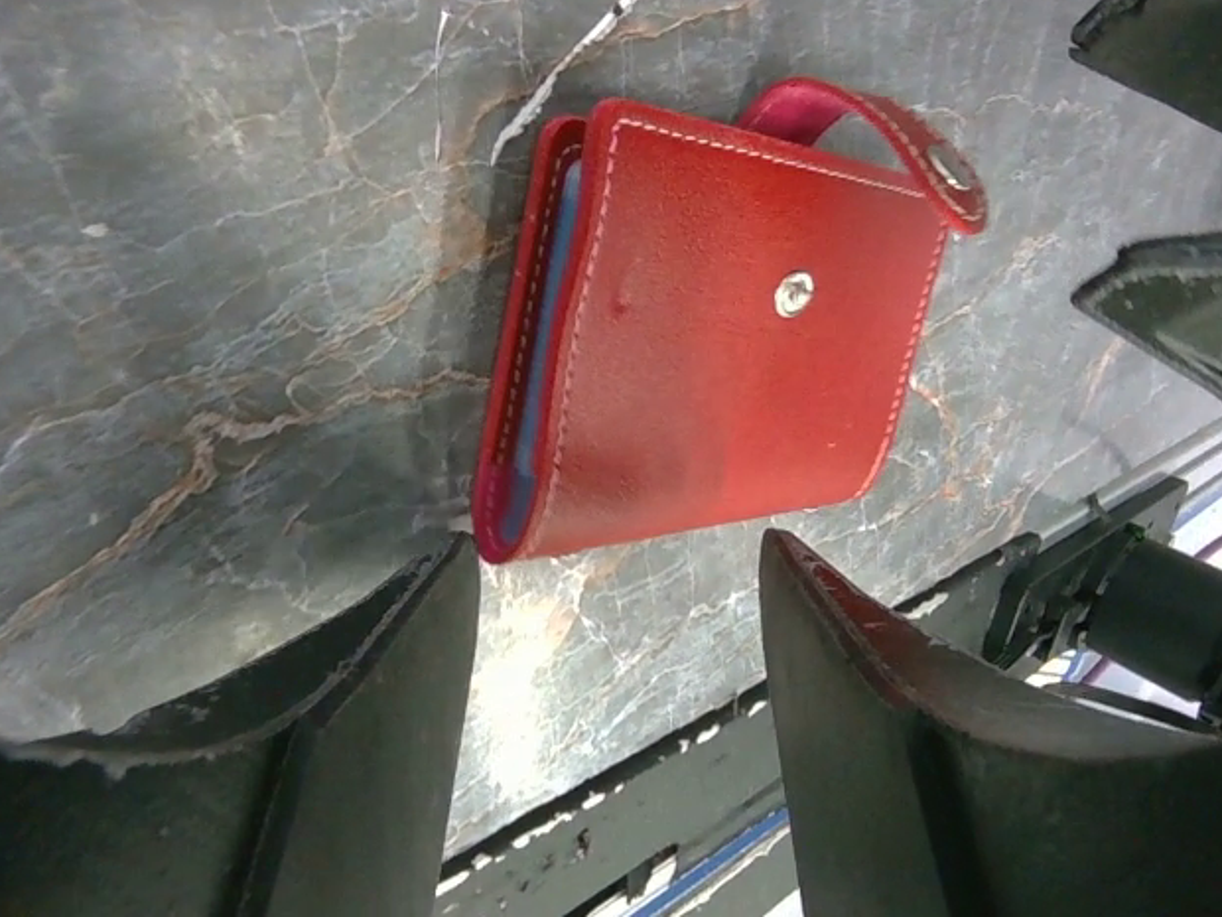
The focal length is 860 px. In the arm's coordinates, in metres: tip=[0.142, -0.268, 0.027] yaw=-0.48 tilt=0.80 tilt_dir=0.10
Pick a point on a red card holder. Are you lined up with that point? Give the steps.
Red card holder: at (708, 355)
Going straight down, the gripper lands at: (604, 545)
Gap right in the image ≈ 0.023 m
Gap up in the image ≈ 0.030 m
Image right, in the arm's axes = (cos(yaw), sin(yaw)) = (cos(-0.48), sin(-0.48)) = (0.887, -0.462)
Image up, in the arm's axes = (-sin(yaw), cos(yaw)) = (0.462, 0.887)
Move = gap right × image right + gap up × image up = 0.023 × (0.887, -0.462) + 0.030 × (0.462, 0.887) = (0.034, 0.016) m
New position = tip + move = (0.142, -0.268) + (0.034, 0.016) = (0.176, -0.252) m
Length of the move = √(0.034² + 0.016²) = 0.038 m
Lined up (within 0.02 m)? 0.038 ≥ 0.02, so no
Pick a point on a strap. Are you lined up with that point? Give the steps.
Strap: at (801, 103)
Going straight down, the gripper lands at: (604, 545)
Gap right in the image ≈ 0.053 m
Gap up in the image ≈ 0.069 m
Image right, in the arm's axes = (cos(yaw), sin(yaw)) = (cos(-0.48), sin(-0.48)) = (0.887, -0.462)
Image up, in the arm's axes = (-sin(yaw), cos(yaw)) = (0.462, 0.887)
Move = gap right × image right + gap up × image up = 0.053 × (0.887, -0.462) + 0.069 × (0.462, 0.887) = (0.079, 0.037) m
New position = tip + move = (0.142, -0.268) + (0.079, 0.037) = (0.221, -0.231) m
Length of the move = √(0.079² + 0.037²) = 0.087 m
Lined up (within 0.02 m)? 0.087 ≥ 0.02, so no
